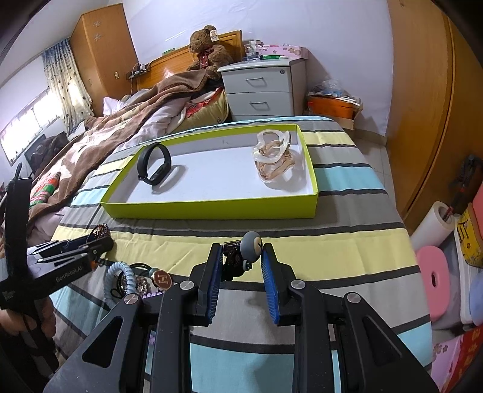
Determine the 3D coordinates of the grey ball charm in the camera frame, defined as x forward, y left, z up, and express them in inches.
4.4, -0.2, -1.0
